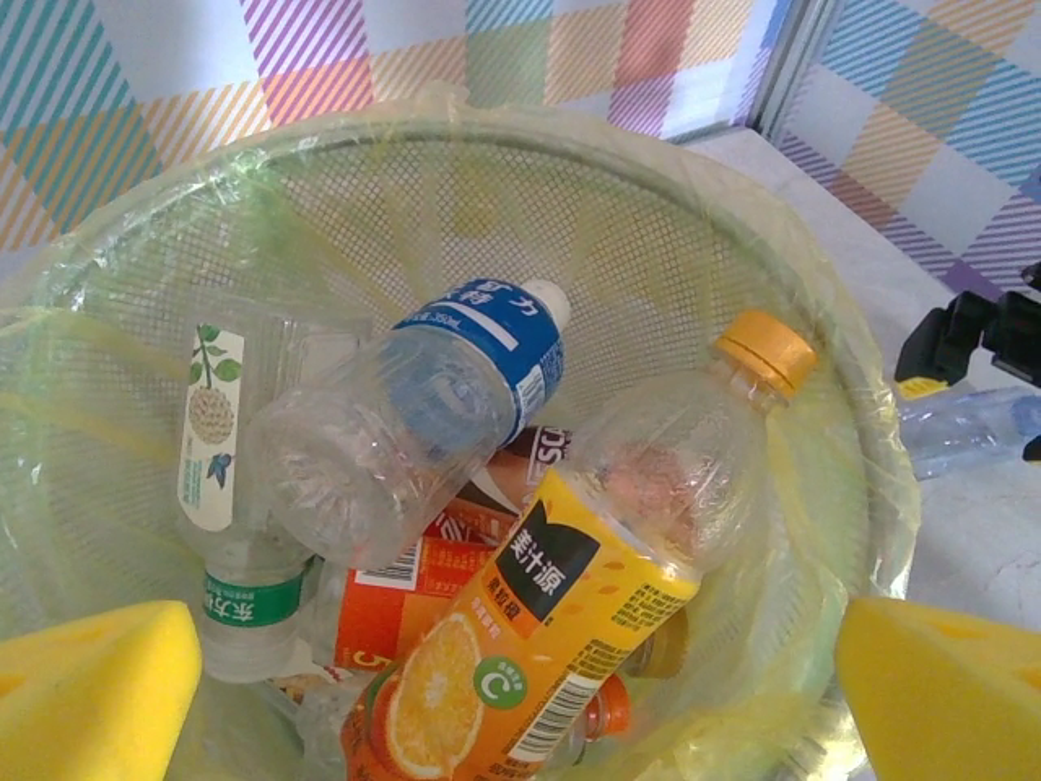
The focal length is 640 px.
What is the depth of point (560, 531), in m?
0.194
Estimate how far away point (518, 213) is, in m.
0.283
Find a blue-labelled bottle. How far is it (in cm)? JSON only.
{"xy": [363, 451], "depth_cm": 20.0}
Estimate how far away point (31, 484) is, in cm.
18.0
